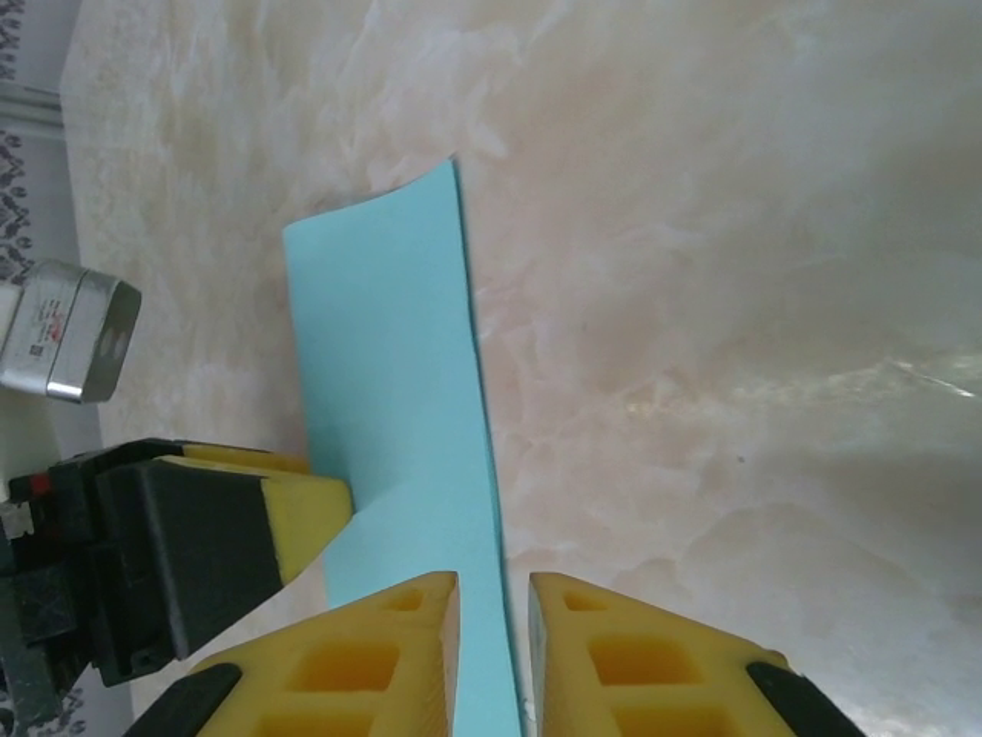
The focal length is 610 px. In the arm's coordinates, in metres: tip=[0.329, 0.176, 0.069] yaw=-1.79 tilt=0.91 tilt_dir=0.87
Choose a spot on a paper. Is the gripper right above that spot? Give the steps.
Paper: at (392, 370)
Spot straight below the gripper: (696, 520)
Gap right in the picture: about -0.111 m
Gap up in the picture: about 0.028 m
Picture right, in the arm's axes = (cos(yaw), sin(yaw)) = (cos(-1.79), sin(-1.79)) = (-0.217, -0.976)
Picture up, in the arm's axes = (-sin(yaw), cos(yaw)) = (0.976, -0.217)
Move = gap right * picture right + gap up * picture up = -0.111 * (-0.217, -0.976) + 0.028 * (0.976, -0.217) = (0.051, 0.102) m
Goal = tip + move = (0.329, 0.176) + (0.051, 0.102) = (0.380, 0.278) m
Distance to move = sqrt(0.051^2 + 0.102^2) = 0.114 m
Lined up (within 0.02 m)? 0.114 >= 0.02, so no
